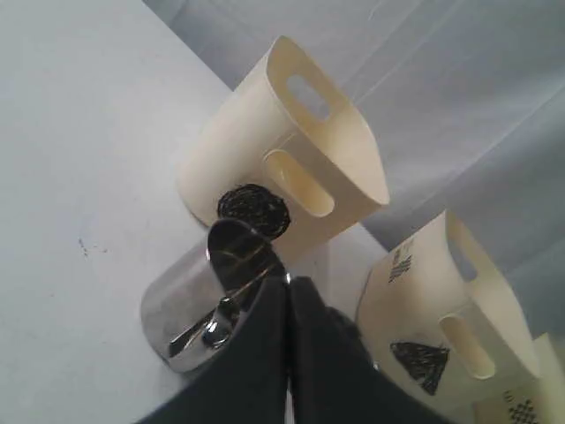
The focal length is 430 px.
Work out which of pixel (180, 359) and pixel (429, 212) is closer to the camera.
Pixel (180, 359).
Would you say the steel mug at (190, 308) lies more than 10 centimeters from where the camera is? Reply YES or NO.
YES.
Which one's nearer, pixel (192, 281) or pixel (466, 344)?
Pixel (192, 281).
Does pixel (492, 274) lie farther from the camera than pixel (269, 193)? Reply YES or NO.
YES.
